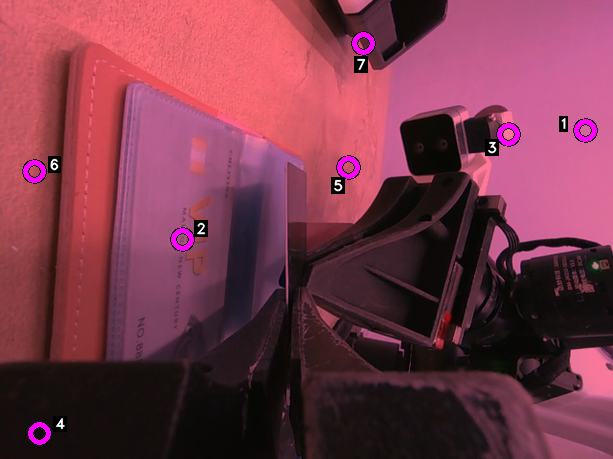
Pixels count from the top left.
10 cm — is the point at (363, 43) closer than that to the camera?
no
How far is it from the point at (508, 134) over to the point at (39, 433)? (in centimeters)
28.4 cm
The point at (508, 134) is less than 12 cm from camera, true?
no
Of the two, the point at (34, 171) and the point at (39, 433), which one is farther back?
the point at (34, 171)
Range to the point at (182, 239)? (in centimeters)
11.5 cm
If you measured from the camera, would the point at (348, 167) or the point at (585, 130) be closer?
the point at (348, 167)
